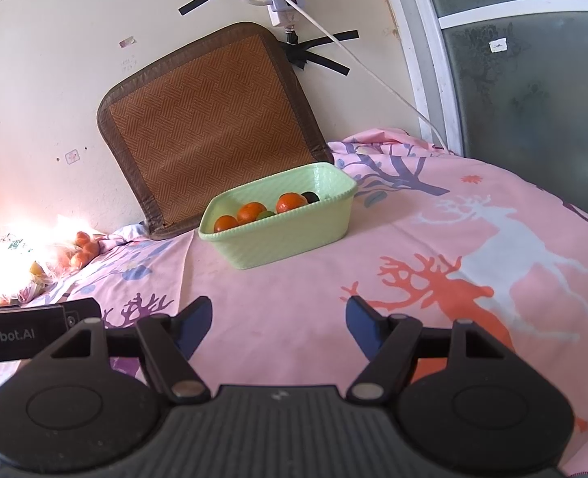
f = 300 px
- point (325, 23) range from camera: 503 millimeters
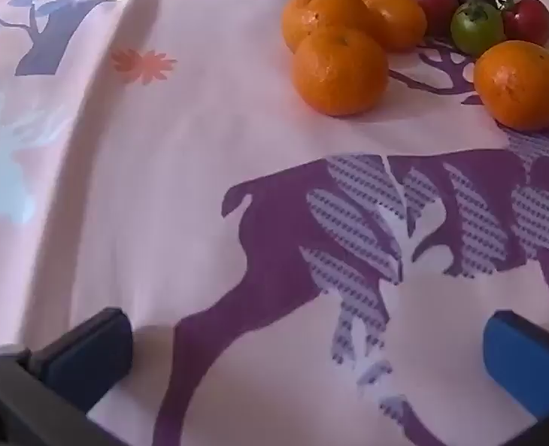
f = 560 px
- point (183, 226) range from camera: 183 millimeters
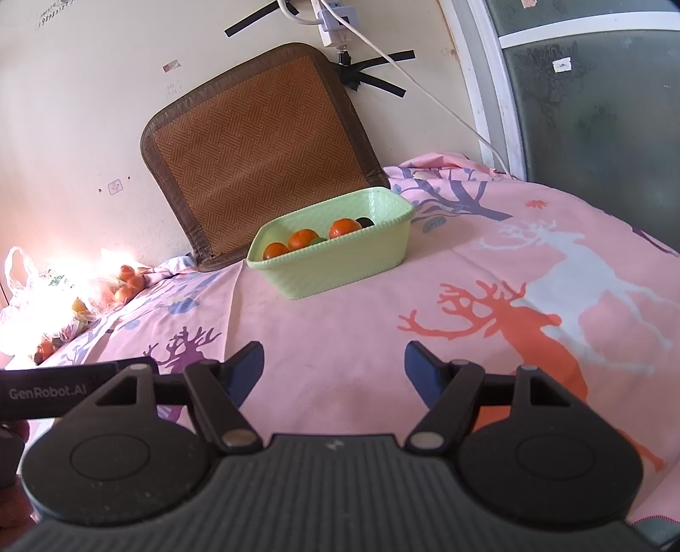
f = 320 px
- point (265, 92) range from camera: 486 millimeters
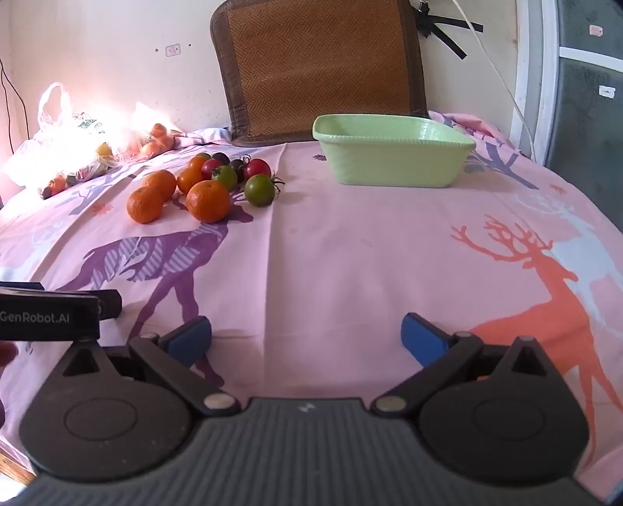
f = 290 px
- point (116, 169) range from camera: 450 millimeters
